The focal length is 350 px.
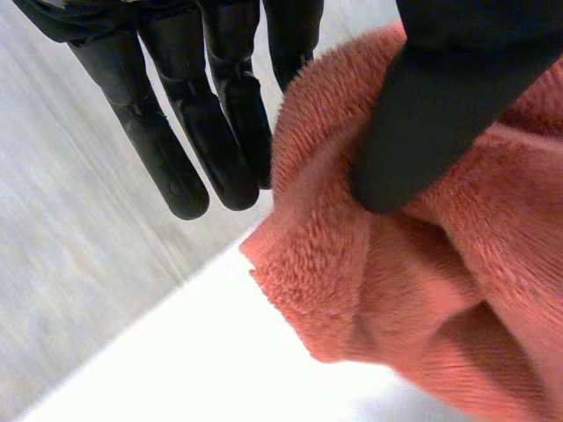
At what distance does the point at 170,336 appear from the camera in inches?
20.59

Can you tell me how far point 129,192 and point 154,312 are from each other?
22.0 centimetres

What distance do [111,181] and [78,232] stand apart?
0.324ft

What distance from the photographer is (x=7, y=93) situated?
0.513 m

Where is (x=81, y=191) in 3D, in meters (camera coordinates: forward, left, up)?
(0.563, 0.330, 0.037)

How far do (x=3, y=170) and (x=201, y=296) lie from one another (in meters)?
0.357

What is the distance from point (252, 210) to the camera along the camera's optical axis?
2.429ft

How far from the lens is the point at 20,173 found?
1.702ft

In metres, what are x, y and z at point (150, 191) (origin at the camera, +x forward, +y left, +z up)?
(0.625, 0.238, 0.041)

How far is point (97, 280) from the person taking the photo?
57.3 centimetres

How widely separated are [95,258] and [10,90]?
0.934 feet

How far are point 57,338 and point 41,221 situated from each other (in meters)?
0.186

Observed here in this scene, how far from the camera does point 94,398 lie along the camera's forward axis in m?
0.477

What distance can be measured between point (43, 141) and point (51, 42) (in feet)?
0.521

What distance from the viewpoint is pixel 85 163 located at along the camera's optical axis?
56.8 centimetres

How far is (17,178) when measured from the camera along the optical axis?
517 mm

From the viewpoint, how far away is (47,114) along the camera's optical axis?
53.9cm

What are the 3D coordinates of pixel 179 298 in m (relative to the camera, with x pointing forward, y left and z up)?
(0.646, 0.192, -0.159)
